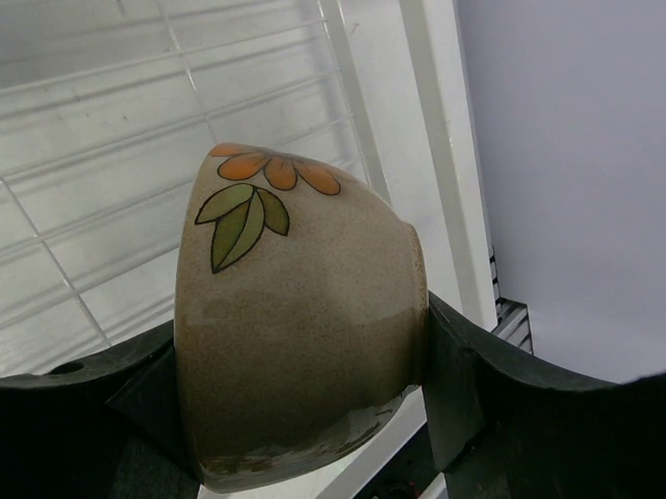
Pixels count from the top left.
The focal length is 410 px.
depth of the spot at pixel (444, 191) The camera is 22.2 cm from the spot at pixel (444, 191).
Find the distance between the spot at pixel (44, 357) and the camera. I'd say 20.3 cm.
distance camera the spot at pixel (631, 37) That's 31.3 cm.
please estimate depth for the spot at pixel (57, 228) Close to 19.9 cm.
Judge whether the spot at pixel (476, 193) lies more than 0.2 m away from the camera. Yes
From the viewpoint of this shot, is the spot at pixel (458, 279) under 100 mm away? No
